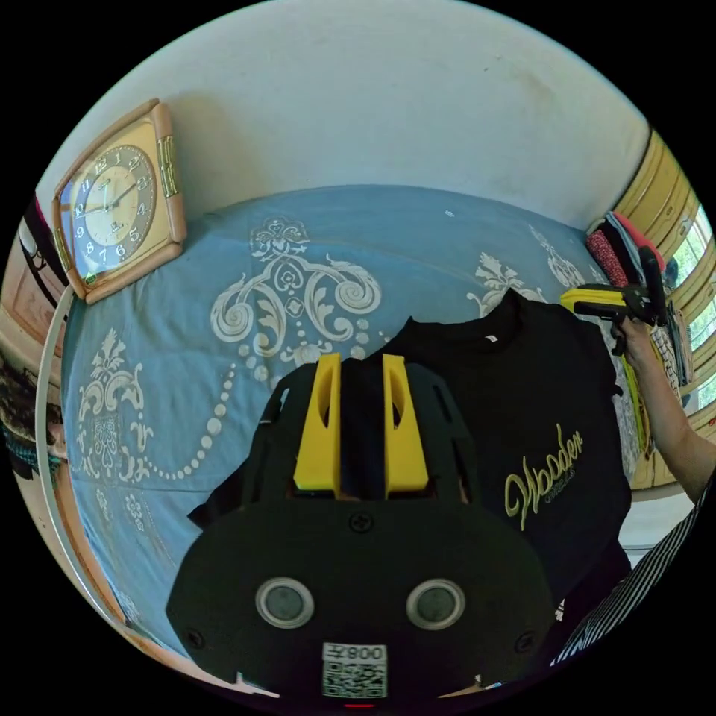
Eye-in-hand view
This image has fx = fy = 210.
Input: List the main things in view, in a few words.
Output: Clock, black T-shirt, patterned blue sheet, grippers, folded clothes
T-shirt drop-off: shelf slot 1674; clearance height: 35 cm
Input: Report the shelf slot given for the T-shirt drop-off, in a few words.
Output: Shelf slot 1674
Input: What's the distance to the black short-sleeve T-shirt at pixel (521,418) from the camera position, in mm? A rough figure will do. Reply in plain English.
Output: Somewhere near 244 mm.
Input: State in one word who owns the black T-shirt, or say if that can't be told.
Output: Unknown
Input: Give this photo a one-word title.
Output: Laundry
